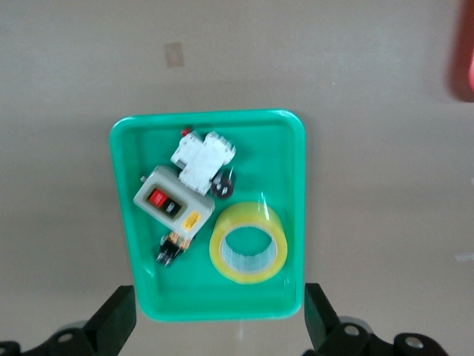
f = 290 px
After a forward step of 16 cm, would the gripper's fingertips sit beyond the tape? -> No.
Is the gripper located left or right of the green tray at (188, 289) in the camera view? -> right
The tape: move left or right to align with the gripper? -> left
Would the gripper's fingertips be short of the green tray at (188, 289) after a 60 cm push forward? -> No.
